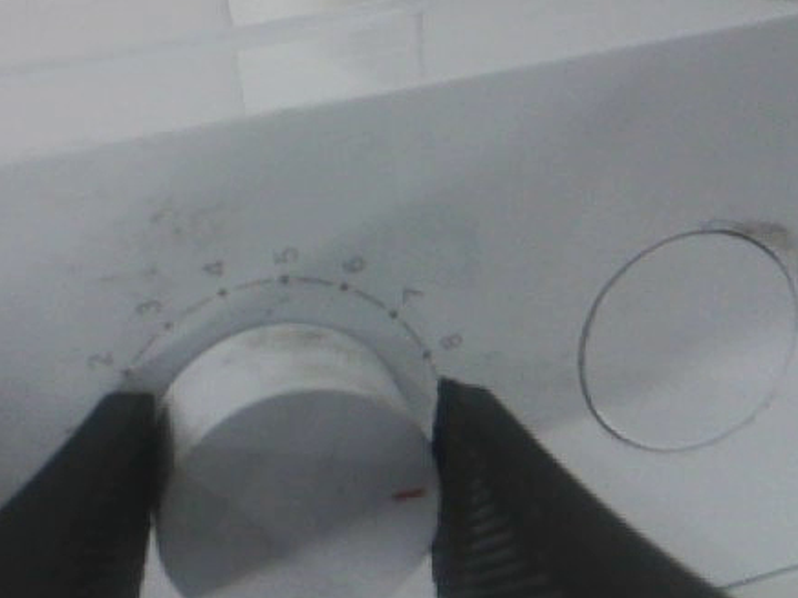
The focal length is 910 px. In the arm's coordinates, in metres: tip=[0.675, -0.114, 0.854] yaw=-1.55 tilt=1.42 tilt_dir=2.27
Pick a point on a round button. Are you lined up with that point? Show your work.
Round button: at (690, 342)
Going straight down, the gripper lands at: (291, 464)
Offset right in the picture ~ -0.009 m, after correcting for the viewing angle (in raw pixels, the point is right of the landing spot)
Offset up in the picture ~ -0.006 m, after correcting for the viewing angle (in raw pixels, the point is above the landing spot)
Picture right, in the arm's axes = (cos(yaw), sin(yaw)) = (cos(-1.55), sin(-1.55)) = (0.021, -1.000)
Picture up, in the arm's axes = (-sin(yaw), cos(yaw)) = (1.000, 0.021)
Move = offset right * picture right + offset up * picture up = -0.009 * (0.021, -1.000) + (-0.006) * (1.000, 0.021) = (-0.006, 0.009) m
Goal = tip + move = (0.675, -0.114) + (-0.006, 0.009) = (0.669, -0.105) m
Length of the move = sqrt((-0.006)**2 + 0.009**2) = 0.011 m
Lined up (within 0.02 m)? 0.011 < 0.02, so yes
